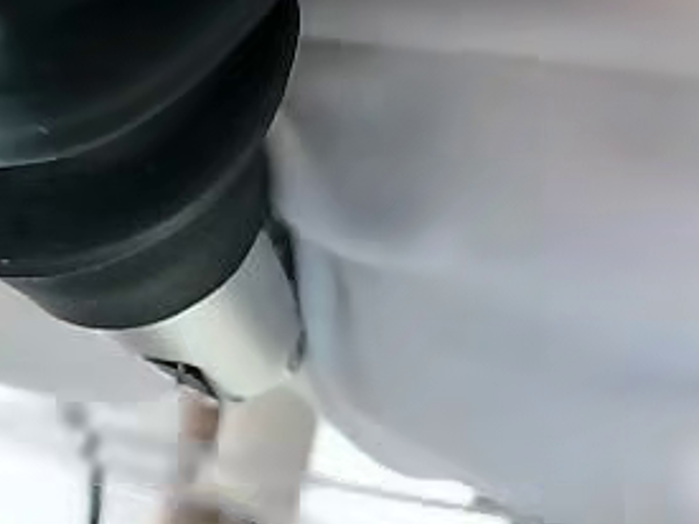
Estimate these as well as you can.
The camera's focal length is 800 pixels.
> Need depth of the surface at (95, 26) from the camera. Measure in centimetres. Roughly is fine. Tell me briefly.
The depth of the surface at (95, 26) is 8 centimetres.
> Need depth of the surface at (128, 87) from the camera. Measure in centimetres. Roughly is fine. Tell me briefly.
The depth of the surface at (128, 87) is 8 centimetres.
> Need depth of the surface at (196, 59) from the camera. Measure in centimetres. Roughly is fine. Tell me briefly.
The depth of the surface at (196, 59) is 8 centimetres.
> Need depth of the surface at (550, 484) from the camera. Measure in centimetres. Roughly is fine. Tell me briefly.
The depth of the surface at (550, 484) is 13 centimetres.
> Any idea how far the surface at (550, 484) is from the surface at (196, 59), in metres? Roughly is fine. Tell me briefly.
The distance separating the surface at (550, 484) and the surface at (196, 59) is roughly 0.09 metres.
